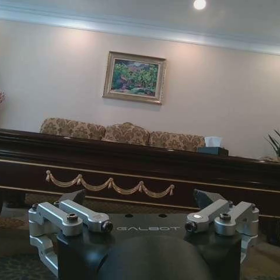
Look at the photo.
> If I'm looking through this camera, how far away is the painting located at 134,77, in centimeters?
311 centimeters
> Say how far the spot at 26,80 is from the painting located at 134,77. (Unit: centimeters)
146 centimeters
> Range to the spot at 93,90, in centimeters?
304 centimeters
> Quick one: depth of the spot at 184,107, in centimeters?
311 centimeters
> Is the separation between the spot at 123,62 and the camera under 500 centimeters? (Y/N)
Y
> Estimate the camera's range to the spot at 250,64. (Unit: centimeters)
329 centimeters
